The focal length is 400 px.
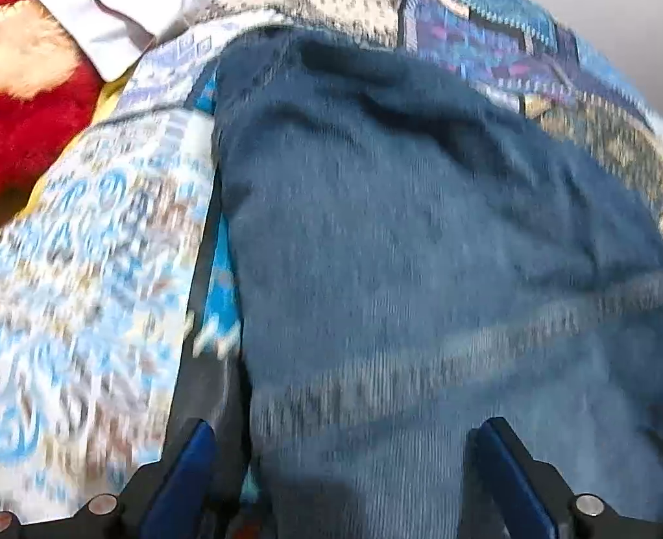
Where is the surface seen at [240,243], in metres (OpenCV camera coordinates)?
(-0.034, -0.010, 0.145)

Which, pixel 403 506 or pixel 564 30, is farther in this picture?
pixel 564 30

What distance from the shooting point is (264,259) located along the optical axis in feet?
0.447

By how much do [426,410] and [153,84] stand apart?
29.9 centimetres

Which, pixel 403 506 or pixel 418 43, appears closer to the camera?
pixel 403 506

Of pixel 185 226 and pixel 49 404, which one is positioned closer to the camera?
pixel 49 404

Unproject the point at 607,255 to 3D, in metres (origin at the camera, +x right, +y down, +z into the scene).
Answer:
(0.130, -0.011, 0.157)

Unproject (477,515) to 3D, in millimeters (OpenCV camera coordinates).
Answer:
(44, 73, 97)

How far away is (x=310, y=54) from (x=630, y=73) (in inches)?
78.79

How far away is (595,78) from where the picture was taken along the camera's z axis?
0.471m

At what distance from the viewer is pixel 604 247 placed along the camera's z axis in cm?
15.8

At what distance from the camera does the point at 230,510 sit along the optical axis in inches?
5.25

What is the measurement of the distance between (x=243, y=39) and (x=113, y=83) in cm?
17.5

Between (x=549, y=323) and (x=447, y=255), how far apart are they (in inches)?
2.15

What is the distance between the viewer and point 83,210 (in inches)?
6.53

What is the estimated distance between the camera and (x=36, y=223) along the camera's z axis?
161mm

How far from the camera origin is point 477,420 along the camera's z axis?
0.116 meters

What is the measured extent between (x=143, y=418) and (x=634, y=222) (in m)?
0.239

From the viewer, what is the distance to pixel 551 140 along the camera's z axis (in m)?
0.176

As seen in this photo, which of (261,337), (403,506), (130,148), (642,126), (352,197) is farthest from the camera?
(642,126)

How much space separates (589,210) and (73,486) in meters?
0.246

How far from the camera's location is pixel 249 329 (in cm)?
12.7

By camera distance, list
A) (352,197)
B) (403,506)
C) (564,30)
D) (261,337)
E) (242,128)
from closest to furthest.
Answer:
(403,506), (261,337), (352,197), (242,128), (564,30)
